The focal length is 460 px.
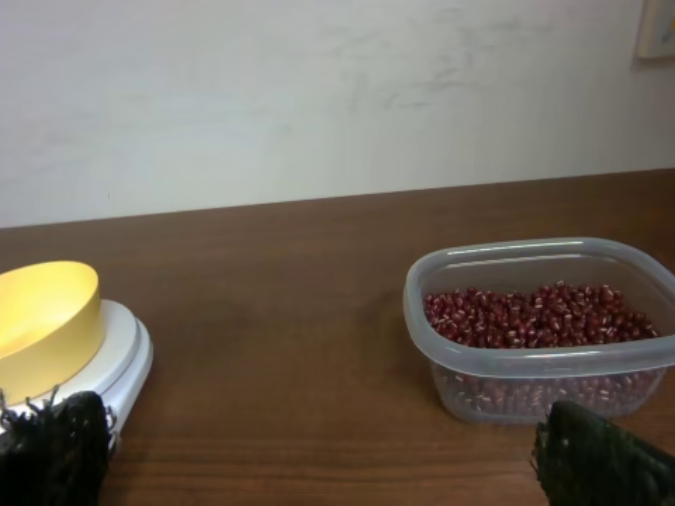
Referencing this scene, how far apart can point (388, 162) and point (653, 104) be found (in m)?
0.325

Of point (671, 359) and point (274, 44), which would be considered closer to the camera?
point (671, 359)

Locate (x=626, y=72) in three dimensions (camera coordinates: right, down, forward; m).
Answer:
(0.341, -0.213, 0.539)

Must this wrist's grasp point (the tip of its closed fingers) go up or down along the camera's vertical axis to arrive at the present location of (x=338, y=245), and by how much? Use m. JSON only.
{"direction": "up", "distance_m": 0.043}

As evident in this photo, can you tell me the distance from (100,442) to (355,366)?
0.266 m

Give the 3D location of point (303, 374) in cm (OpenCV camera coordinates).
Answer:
(-2.6, 9.1, 34.3)

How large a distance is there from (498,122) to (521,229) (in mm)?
157

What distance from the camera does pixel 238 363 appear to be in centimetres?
36.1

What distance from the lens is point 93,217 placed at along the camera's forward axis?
653 millimetres

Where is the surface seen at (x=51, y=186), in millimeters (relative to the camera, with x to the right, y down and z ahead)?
(-402, -94, 630)

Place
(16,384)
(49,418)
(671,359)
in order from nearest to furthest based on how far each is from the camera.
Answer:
(49,418) → (671,359) → (16,384)

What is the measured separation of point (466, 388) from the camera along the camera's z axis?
26.5cm

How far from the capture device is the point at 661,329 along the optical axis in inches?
10.60

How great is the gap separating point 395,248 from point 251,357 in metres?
0.204

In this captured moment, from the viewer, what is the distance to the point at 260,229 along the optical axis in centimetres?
56.5

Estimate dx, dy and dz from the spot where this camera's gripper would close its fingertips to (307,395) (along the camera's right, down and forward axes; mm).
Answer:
(-20, 67, 231)

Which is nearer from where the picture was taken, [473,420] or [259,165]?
[473,420]

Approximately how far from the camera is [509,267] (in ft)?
1.087

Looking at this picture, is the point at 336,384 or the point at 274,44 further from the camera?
the point at 274,44

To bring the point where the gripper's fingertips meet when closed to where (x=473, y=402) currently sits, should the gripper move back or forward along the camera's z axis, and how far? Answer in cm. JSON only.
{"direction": "forward", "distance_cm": 17.7}

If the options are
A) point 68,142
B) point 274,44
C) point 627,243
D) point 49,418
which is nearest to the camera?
point 49,418

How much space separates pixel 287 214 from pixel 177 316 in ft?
0.728

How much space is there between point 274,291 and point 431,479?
235 millimetres

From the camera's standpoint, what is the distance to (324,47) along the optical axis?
53.6cm

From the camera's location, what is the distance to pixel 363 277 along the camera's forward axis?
1.477ft

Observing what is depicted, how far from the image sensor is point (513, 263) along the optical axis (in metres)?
0.330

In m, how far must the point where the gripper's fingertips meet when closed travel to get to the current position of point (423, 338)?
0.172
